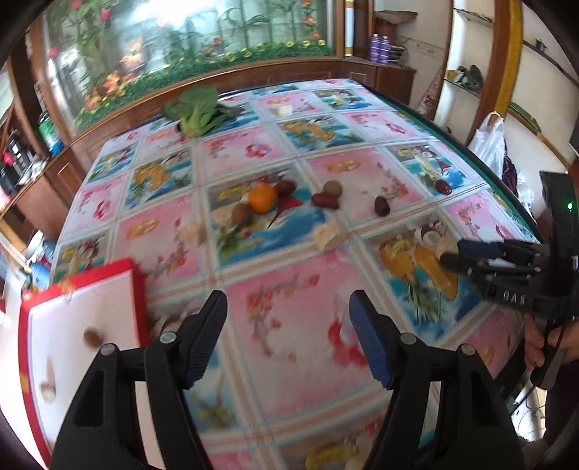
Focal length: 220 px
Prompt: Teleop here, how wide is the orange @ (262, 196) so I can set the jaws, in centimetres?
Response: 3.0 cm

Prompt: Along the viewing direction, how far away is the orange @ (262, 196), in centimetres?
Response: 23.2 cm

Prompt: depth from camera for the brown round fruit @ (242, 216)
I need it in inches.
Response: 9.0 in

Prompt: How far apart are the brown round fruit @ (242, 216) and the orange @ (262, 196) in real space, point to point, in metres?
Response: 0.030 m

